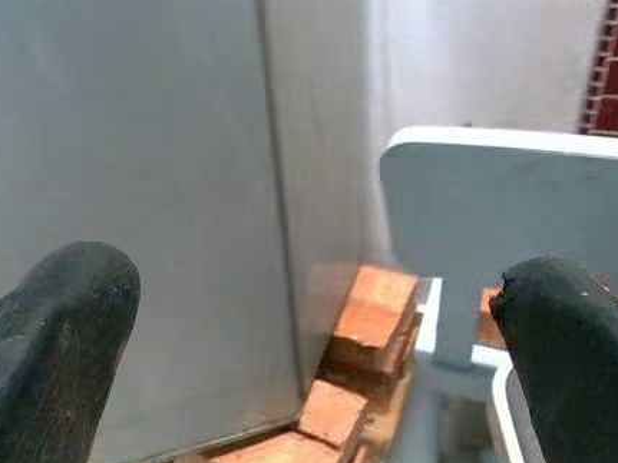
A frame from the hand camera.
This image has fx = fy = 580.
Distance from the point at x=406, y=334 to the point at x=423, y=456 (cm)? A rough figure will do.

21 cm

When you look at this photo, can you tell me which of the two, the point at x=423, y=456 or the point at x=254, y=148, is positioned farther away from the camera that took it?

The point at x=423, y=456

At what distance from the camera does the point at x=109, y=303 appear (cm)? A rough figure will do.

9 cm

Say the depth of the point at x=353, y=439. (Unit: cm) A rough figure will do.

82 cm

